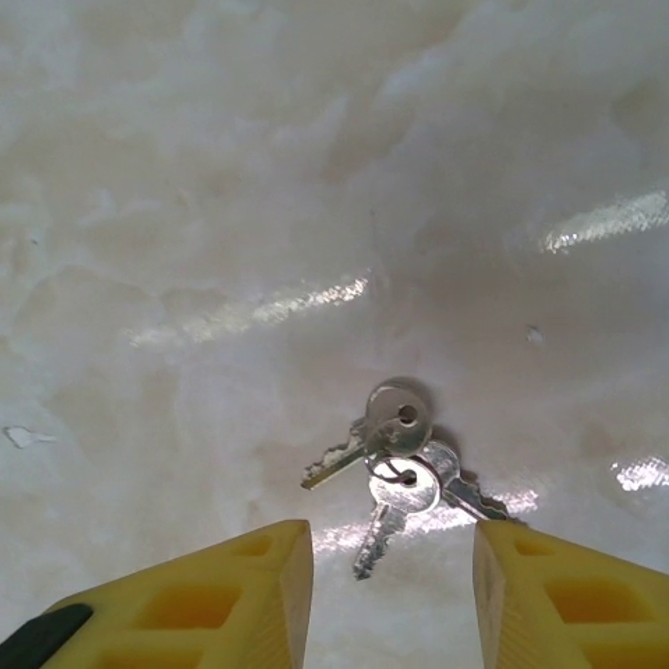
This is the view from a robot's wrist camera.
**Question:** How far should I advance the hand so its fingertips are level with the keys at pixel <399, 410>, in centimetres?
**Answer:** 5.5

